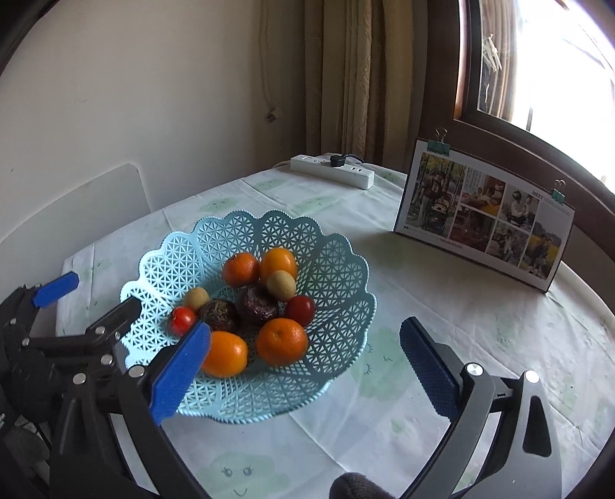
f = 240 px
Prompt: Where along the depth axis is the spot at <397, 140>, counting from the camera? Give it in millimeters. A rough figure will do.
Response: 656 mm

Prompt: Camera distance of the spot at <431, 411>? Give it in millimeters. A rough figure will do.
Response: 139 mm

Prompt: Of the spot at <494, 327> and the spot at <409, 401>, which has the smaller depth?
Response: The spot at <409, 401>

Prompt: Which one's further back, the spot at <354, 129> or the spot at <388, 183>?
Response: The spot at <354, 129>

